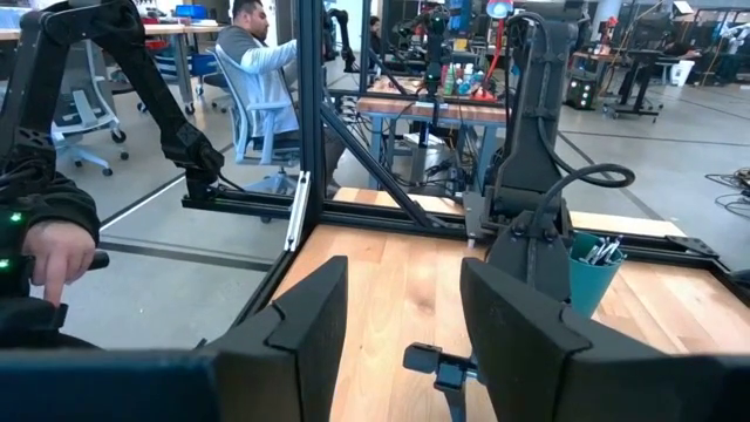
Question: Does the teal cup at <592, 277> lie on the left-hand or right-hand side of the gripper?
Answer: Right.

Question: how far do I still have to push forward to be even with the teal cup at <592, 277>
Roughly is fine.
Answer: 30 centimetres.

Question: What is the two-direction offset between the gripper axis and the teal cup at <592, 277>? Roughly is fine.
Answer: 25 centimetres right / 18 centimetres down.

